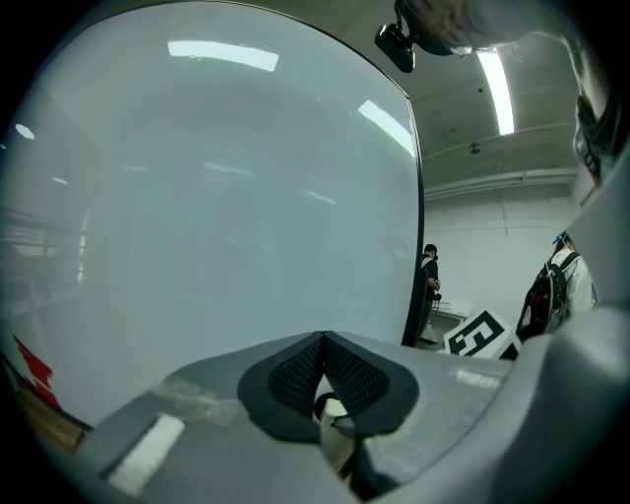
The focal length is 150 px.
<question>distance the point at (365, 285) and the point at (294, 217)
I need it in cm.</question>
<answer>12.7</answer>
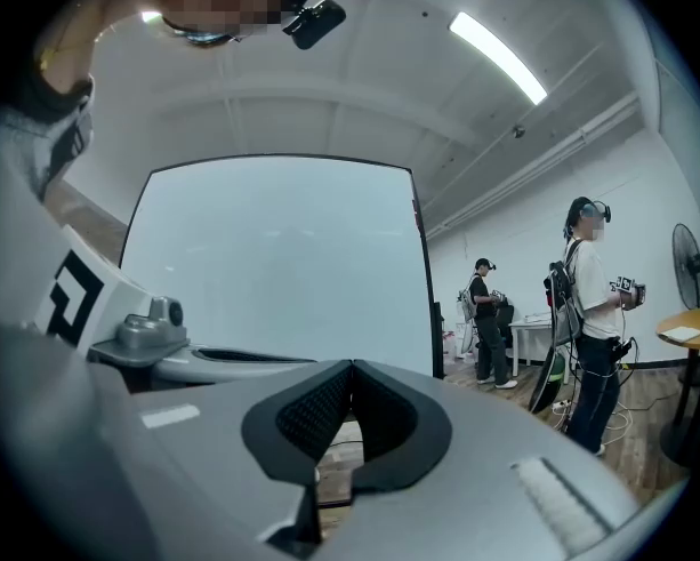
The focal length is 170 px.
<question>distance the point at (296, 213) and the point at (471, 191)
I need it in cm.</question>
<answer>425.7</answer>
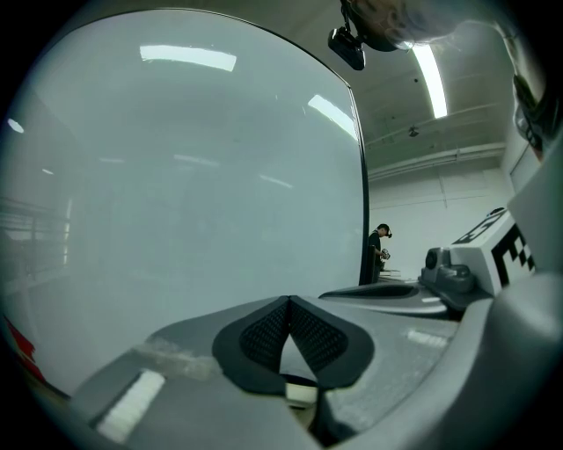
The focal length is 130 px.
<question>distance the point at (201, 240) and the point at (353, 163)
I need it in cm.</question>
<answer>28.3</answer>
